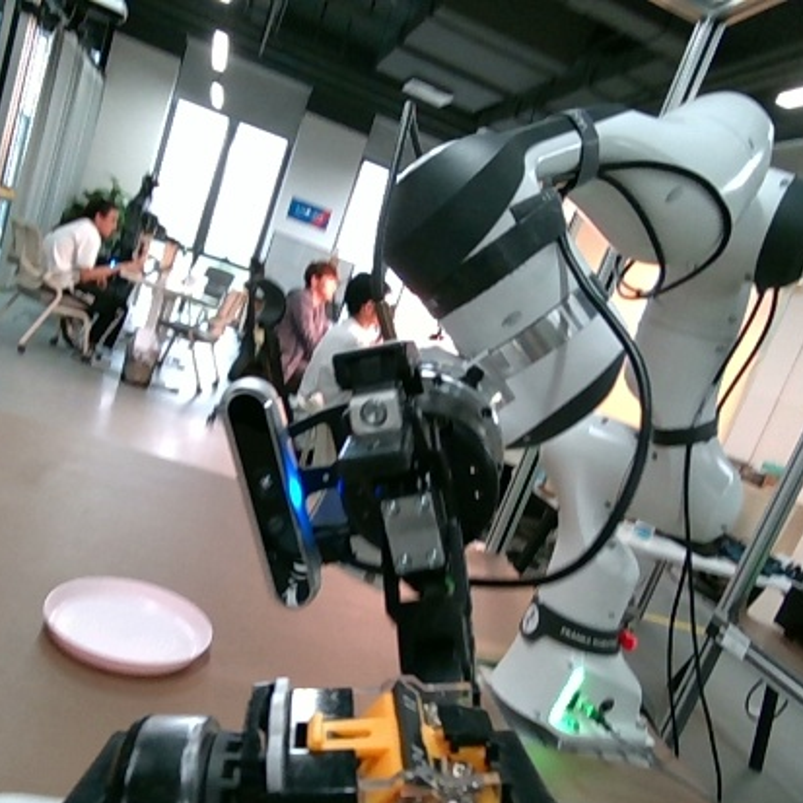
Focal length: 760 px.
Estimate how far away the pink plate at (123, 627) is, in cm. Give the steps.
True span ~ 18.2 cm
Opposite edges: (47, 626), (210, 626)
Span in the image = 210 - 47 = 163 px
Distance = focal length * true span / span in the image = 760 * 18.2 / 163 = 84.9 cm
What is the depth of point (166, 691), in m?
0.775
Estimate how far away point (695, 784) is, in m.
0.984
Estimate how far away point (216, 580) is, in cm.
107.1
